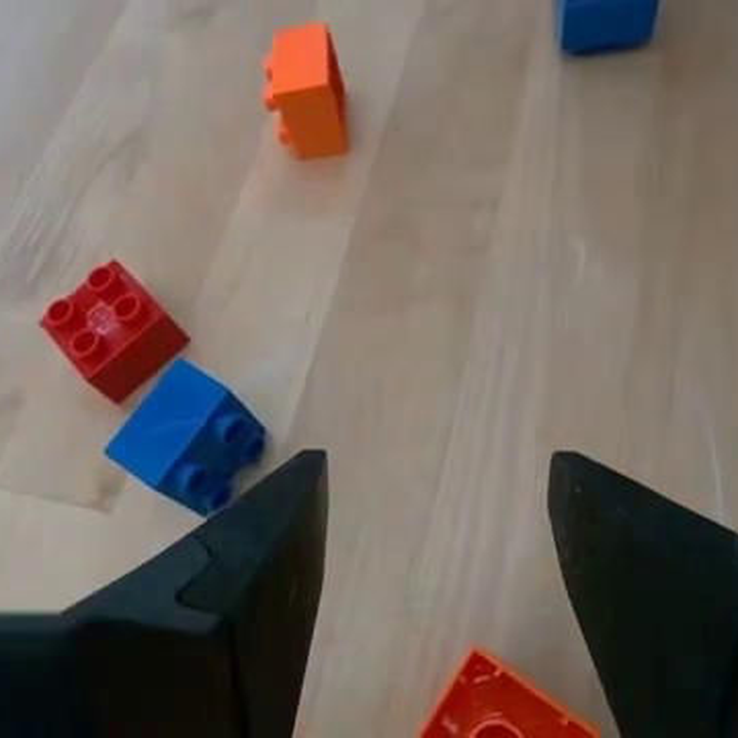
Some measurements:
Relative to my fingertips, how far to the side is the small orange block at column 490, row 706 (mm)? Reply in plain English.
Probably 14 millimeters to the right.
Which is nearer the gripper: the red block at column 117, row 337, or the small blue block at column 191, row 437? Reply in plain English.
Go with the small blue block.
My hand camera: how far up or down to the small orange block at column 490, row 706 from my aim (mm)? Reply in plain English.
Approximately 58 millimeters down.
